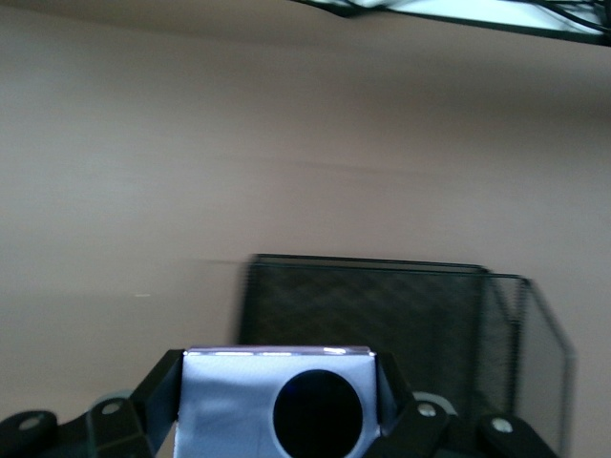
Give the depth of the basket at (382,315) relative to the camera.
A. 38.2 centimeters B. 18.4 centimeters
A. 38.2 centimeters
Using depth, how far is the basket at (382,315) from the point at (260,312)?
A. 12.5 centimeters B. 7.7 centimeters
A. 12.5 centimeters
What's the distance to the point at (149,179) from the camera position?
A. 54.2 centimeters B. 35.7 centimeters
B. 35.7 centimeters
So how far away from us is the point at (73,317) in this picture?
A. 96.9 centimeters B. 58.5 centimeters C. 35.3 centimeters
C. 35.3 centimeters
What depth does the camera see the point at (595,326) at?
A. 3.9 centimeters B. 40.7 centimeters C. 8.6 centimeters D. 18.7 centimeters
B. 40.7 centimeters
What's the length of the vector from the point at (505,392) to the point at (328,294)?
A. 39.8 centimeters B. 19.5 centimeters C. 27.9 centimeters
B. 19.5 centimeters
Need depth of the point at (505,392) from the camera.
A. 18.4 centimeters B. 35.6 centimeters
B. 35.6 centimeters
